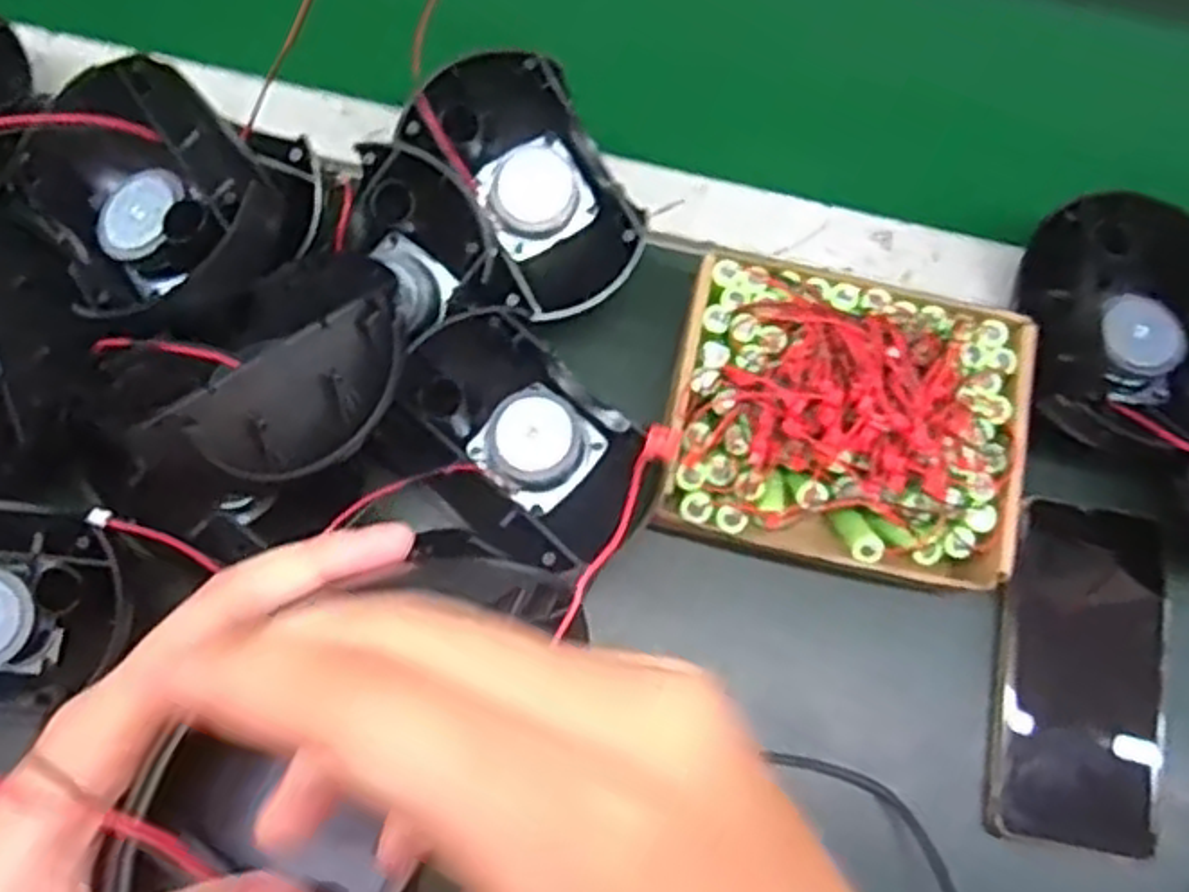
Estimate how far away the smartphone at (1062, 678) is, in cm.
49.2
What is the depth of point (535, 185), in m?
0.48
